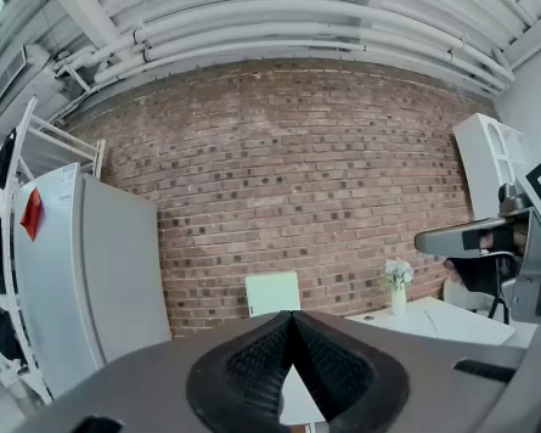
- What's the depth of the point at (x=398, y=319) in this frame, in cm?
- 72.2 centimetres.
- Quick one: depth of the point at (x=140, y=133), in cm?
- 106.1 centimetres.
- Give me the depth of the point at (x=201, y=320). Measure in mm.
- 919 millimetres.
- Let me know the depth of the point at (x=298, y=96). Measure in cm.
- 107.0 centimetres.
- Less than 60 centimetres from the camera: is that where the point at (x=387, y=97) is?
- No.
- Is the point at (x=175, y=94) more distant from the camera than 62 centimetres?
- Yes.
